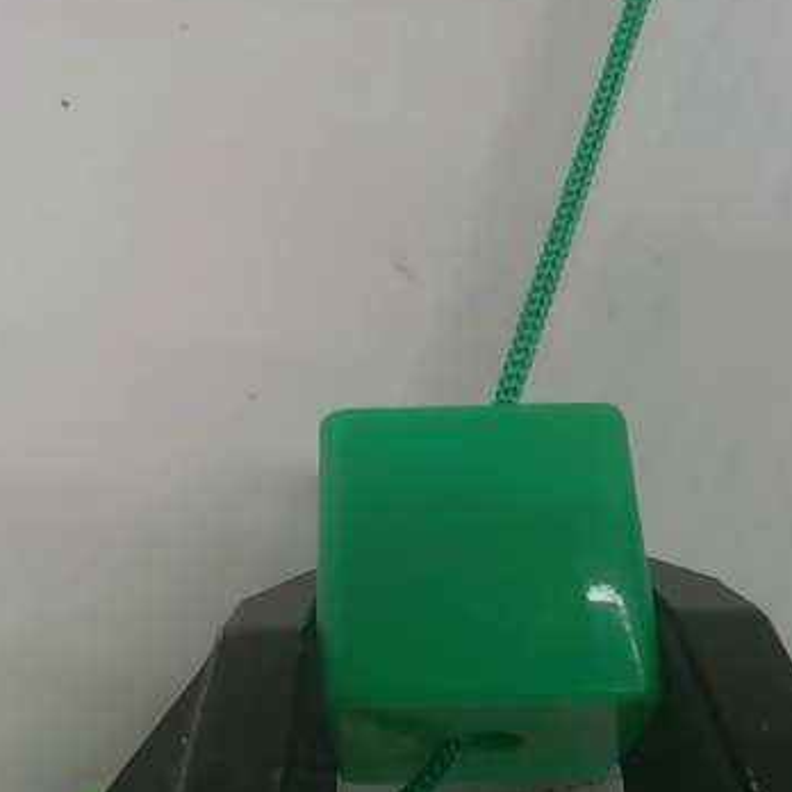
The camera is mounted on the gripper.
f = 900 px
the block how wide

about 28 mm

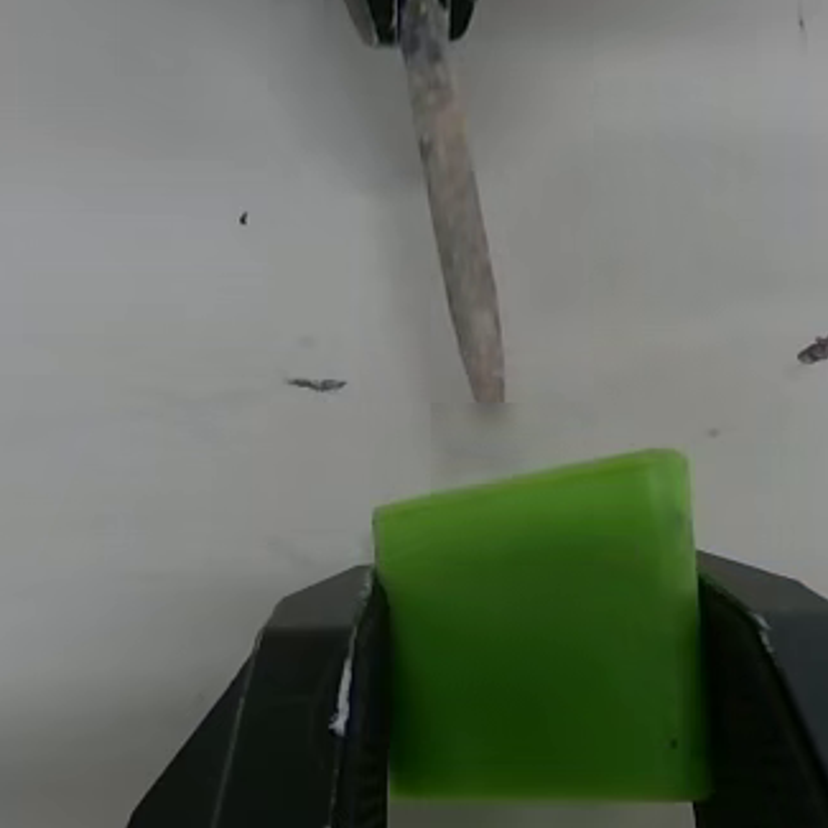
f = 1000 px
the green block how wide

about 26 mm

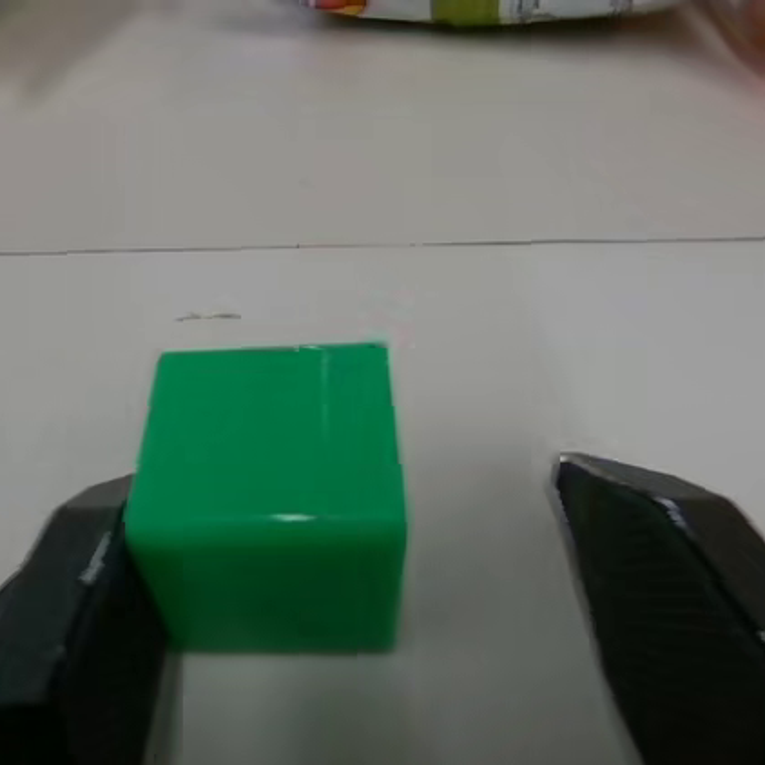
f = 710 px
the green plastic cube how wide

about 29 mm

